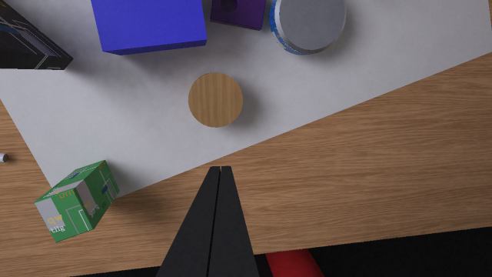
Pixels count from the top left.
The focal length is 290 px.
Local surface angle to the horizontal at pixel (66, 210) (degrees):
0
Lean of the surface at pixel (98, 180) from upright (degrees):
0
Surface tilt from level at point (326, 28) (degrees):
0
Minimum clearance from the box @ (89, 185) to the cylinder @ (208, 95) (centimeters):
12.3
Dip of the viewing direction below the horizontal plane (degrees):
75
